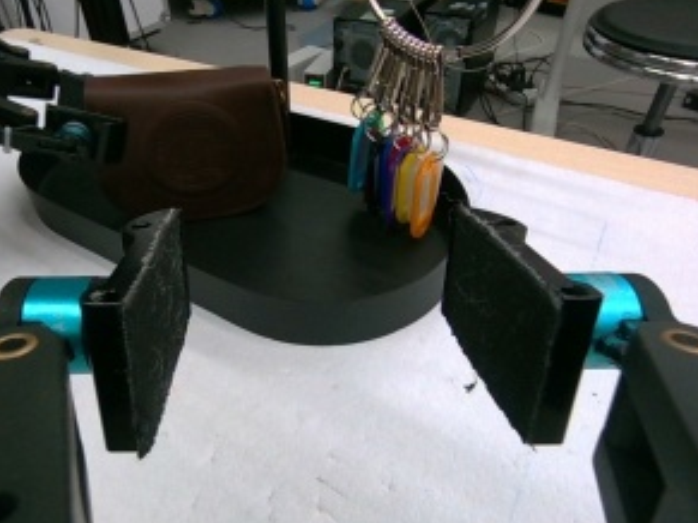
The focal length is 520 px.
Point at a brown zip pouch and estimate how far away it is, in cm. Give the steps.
Location: (200, 164)
Edge pixels: (183, 70), (193, 216)
Span in the image = √((193 − 183)² + (216 − 70)²) = 146 px
Real span ≈ 8.2 cm
Distance from the camera = focal length × real span ÷ span in the image = 520 × 8.2 ÷ 146 = 29.2 cm
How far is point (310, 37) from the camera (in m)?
2.29
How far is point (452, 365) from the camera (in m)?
0.23
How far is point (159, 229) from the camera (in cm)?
9.9
